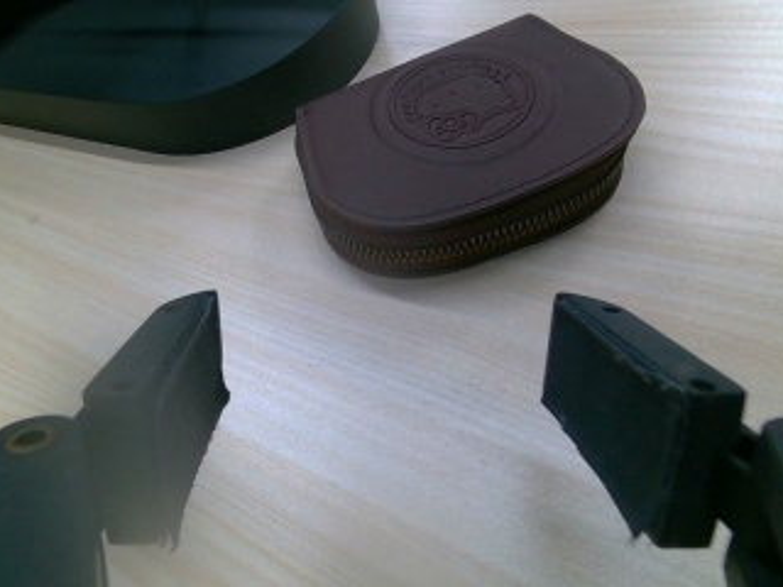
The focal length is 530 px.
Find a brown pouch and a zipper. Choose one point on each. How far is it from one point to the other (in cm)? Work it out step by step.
Brown pouch: pixel (461, 152), depth ≈ 16.4 cm
Zipper: pixel (426, 260), depth ≈ 16.3 cm
Offset across the image ≈ 3.5 cm
Depth offset = 16.4 - 16.3 = 0.1 cm
Total distance = sqrt(offset across the image^2 + depth offset^2) = sqrt(3.5^2 + 0.1^2) = 3.5 cm
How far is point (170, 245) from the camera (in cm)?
21.4
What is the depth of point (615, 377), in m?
0.079
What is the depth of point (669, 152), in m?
0.177
